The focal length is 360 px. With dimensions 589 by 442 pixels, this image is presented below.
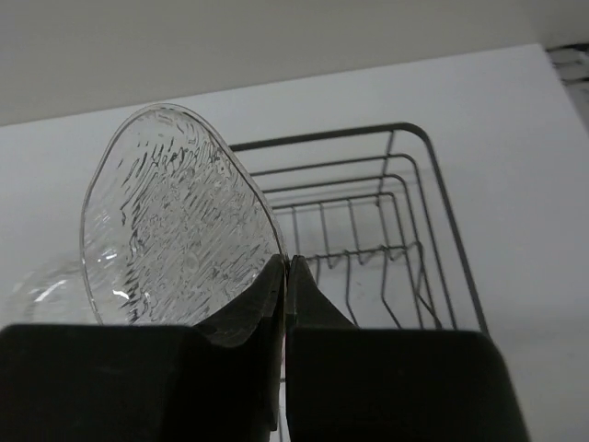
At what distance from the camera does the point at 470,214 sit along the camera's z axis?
38.7 cm

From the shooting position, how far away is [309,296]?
0.099 m

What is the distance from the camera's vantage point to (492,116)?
43.2cm

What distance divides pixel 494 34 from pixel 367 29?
167mm

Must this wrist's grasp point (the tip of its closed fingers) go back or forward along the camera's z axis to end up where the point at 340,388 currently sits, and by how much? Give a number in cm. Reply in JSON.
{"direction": "back", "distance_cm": 11.9}

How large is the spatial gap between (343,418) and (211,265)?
151 millimetres

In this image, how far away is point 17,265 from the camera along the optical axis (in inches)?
16.28

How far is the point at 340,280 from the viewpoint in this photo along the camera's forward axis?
0.369m

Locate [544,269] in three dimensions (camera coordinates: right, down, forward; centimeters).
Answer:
(24.2, 5.1, 35.7)

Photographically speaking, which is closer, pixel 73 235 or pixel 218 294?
pixel 218 294

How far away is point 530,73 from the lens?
0.452 metres

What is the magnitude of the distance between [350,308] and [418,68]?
1.060 feet

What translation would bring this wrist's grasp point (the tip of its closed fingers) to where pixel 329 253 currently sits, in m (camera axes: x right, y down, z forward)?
(0.035, 0.018, 0.232)

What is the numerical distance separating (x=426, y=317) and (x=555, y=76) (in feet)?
1.150

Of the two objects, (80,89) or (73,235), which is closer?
(73,235)

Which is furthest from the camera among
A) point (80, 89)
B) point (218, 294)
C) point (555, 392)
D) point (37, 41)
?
point (80, 89)

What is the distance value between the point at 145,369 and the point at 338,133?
0.963 feet

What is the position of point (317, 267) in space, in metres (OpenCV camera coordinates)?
(0.015, 0.051, 0.375)

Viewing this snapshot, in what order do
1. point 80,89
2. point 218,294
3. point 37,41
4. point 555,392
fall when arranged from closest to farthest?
point 218,294, point 555,392, point 37,41, point 80,89

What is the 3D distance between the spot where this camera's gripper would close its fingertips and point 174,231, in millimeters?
64

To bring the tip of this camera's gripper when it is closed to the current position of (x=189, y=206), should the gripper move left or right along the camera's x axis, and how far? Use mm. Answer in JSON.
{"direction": "left", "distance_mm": 49}

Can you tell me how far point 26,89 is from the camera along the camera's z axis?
1.458ft

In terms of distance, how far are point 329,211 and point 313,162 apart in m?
0.066

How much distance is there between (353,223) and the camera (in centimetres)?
39.1

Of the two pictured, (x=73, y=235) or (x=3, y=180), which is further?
(x=3, y=180)

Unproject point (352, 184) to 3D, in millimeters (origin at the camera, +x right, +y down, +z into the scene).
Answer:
(57, -38, 411)

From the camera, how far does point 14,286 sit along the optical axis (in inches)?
15.89
